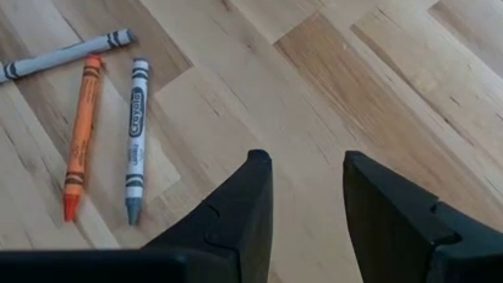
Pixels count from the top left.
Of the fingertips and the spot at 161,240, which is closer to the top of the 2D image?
The fingertips are nearer the top of the 2D image than the spot at 161,240.
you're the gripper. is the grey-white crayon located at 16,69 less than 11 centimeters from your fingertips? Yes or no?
no
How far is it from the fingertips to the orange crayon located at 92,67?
Close to 6.7 inches.
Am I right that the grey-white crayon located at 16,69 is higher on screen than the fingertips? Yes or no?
Yes.
